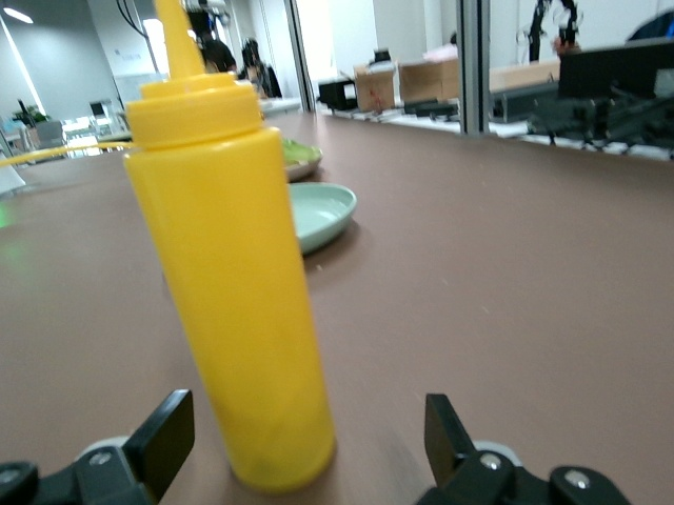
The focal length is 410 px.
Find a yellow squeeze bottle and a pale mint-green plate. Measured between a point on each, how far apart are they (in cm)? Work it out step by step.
Yellow squeeze bottle: pixel (226, 285), depth ≈ 11.6 cm
Pale mint-green plate: pixel (321, 210), depth ≈ 45.5 cm
Gap in the image plane ≈ 5.9 cm
Depth gap = 45.5 − 11.6 = 33.9 cm
Straight-line distance = √(gap in the image plane² + depth gap²) = √(5.9² + 33.9²) = 34.4 cm
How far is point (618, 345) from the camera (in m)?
0.207
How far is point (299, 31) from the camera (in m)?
1.627
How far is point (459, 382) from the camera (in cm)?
20.0
